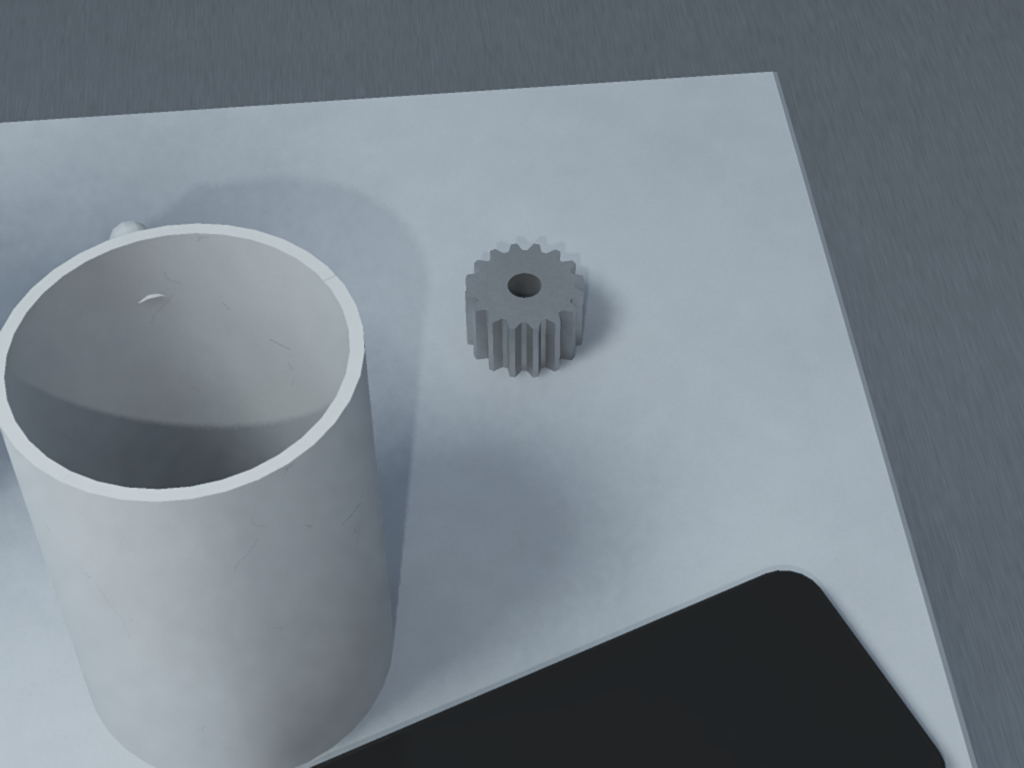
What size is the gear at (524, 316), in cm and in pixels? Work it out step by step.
Physical size ≈ 3.4 cm
Opposite edges: (524, 250), (524, 370)
Apparent size = 370 - 250 = 120 px
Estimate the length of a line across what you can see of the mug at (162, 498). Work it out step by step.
Physical size ≈ 7.4 cm
Opposite edges: (28, 512), (377, 477)
Apparent size = √((377 - 28)² + (512 - 477)²) = 351 px
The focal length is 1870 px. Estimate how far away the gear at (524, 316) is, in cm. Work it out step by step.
Distance = focal length · physical size / apparent size = 1870 · 3.4 / 120 = 53.0 cm
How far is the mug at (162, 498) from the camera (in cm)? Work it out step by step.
Distance = focal length · physical size / apparent size = 1870 · 7.4 / 351 = 39.4 cm
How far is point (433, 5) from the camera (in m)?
1.795
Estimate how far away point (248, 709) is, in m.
0.421
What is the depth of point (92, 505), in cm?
36.6
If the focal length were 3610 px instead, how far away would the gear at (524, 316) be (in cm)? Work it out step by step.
Distance = focal length · physical size / apparent size = 3610 · 3.4 / 120 = 102.3 cm
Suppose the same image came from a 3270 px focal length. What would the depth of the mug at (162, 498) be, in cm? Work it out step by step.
Distance = focal length · physical size / apparent size = 3270 · 7.4 / 351 = 68.9 cm
